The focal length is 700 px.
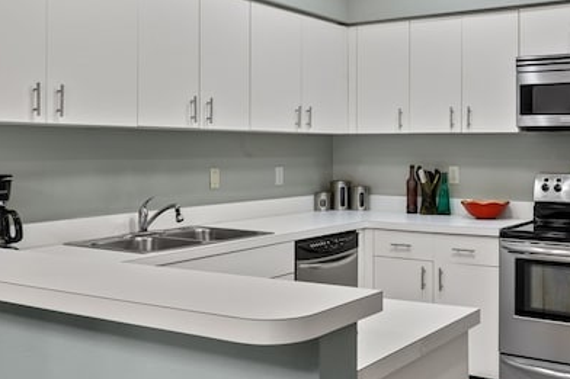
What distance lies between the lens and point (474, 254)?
12.3 ft

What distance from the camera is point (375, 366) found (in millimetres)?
1359

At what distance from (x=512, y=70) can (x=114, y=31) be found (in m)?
2.18

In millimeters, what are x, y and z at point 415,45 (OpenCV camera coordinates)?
(798, -883, 4231)

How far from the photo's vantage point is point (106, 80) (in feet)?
9.84

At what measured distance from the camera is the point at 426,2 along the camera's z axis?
4.14 m

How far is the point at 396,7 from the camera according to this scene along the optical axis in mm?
4272

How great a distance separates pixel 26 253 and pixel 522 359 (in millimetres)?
2669

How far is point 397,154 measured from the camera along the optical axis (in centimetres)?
464

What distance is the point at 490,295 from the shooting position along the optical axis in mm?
3707

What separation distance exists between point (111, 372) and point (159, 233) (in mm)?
2052

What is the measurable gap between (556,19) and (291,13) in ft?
4.88

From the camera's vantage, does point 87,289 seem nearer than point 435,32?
Yes

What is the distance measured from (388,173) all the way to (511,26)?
130 centimetres

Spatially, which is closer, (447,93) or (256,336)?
(256,336)

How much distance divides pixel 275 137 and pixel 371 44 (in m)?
0.85

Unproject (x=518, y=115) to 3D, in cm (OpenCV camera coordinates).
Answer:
(129, -41, 380)

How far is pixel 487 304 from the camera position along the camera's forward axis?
3718mm

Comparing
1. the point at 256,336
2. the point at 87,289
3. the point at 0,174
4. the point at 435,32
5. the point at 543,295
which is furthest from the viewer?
the point at 435,32

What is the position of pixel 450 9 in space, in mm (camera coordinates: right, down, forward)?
(973, -1064, 4043)

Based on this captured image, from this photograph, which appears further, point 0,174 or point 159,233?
point 159,233

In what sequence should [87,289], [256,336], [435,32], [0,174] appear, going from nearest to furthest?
[256,336] < [87,289] < [0,174] < [435,32]

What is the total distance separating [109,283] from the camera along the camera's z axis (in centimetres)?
140
